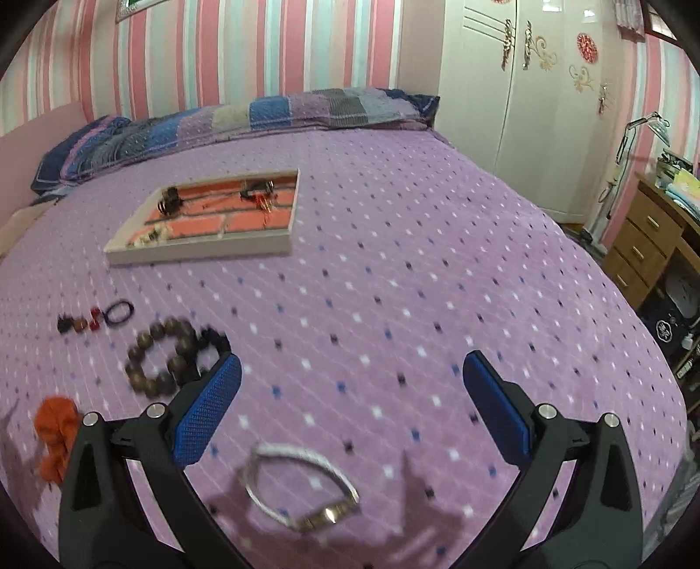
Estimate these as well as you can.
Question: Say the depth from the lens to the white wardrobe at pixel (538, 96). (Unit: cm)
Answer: Approximately 91.3 cm.

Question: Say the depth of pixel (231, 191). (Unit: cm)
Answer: Approximately 50.5 cm.

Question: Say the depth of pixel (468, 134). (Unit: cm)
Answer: Approximately 107.5 cm.

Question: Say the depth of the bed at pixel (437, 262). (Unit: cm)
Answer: Approximately 34.5 cm.

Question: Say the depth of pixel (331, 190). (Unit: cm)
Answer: Approximately 50.6 cm.

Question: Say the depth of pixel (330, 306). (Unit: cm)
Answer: Approximately 28.4 cm.

